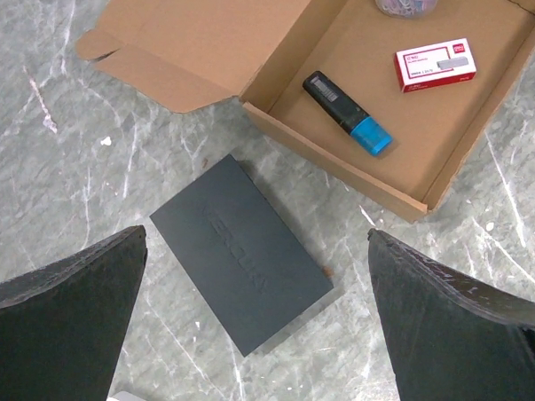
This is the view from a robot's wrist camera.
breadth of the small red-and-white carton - 4.0 cm
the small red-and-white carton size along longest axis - 7.2 cm
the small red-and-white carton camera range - 36.9 cm
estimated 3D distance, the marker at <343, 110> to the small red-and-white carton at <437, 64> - 10.1 cm
